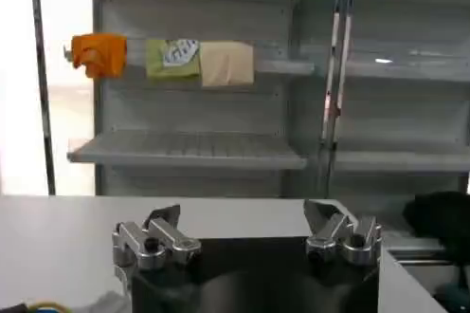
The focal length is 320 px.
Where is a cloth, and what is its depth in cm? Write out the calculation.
Position in the image: (99, 47)
Edges: (72, 55), (125, 55)
Size in the image = 125 - 72 = 53 px
Real size ≈ 18.2 cm
Depth = focal length * real size / size in the image = 320 * 18.2 / 53 = 109.9 cm
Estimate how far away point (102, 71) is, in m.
1.089
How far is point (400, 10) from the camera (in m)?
1.522
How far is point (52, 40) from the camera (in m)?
1.621
